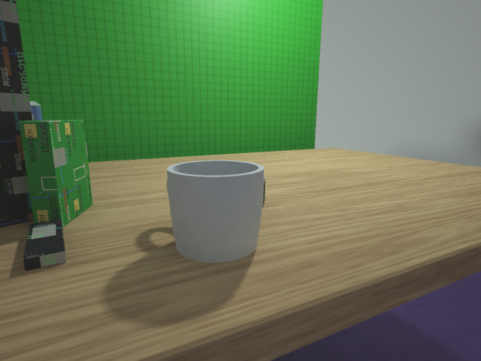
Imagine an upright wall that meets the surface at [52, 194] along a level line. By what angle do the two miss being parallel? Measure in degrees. about 0°
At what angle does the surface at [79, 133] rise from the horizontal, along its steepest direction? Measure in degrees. about 90°
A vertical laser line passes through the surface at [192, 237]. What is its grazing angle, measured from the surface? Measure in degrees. about 6°
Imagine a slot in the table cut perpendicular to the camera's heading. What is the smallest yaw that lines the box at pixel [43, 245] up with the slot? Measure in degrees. about 58°
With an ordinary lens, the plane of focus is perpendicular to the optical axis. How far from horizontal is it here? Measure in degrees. about 78°
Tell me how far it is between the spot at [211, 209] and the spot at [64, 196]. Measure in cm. about 17.3 cm
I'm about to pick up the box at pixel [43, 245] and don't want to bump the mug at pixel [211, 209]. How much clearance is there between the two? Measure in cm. about 7.8 cm
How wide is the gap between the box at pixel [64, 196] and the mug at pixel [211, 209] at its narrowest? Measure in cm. about 9.8 cm
